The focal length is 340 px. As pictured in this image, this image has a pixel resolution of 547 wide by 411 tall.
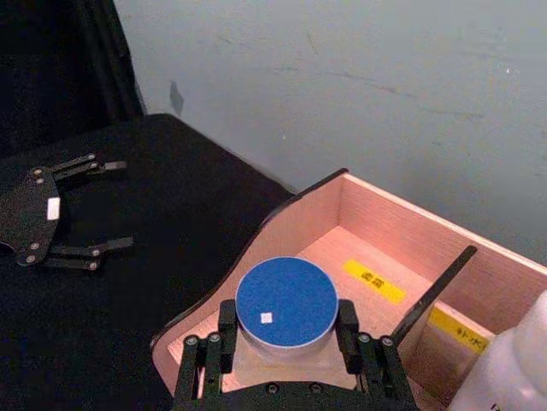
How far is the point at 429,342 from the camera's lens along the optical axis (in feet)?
0.663

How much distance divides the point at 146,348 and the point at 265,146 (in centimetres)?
31.8

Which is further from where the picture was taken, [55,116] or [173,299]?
[55,116]

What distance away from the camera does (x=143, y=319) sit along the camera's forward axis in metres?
0.337

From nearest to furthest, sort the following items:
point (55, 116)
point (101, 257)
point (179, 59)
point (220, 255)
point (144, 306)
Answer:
point (101, 257)
point (144, 306)
point (220, 255)
point (179, 59)
point (55, 116)

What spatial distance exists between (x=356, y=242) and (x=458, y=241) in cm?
8.5

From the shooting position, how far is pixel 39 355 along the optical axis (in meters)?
0.312

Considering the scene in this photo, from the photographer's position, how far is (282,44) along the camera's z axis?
0.389 meters

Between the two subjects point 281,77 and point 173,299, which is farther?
point 281,77

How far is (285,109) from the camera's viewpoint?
1.436ft

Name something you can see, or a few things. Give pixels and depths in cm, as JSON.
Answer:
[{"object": "watermelon frost", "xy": [513, 369], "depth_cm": 11.9}, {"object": "facial cleanser", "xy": [286, 300], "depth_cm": 14.8}, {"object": "tiered storage box", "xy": [385, 215], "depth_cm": 25.6}]

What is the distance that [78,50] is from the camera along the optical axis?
30.55 inches

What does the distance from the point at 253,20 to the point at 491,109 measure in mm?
293

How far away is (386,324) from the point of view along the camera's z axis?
224mm

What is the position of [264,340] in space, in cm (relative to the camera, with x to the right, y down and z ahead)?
(-0.3, 5.5, 13.8)

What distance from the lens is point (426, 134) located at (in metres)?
0.294

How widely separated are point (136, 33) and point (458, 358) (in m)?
0.817

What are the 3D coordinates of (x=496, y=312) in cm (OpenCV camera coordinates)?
(14.7, 7.0, 21.8)
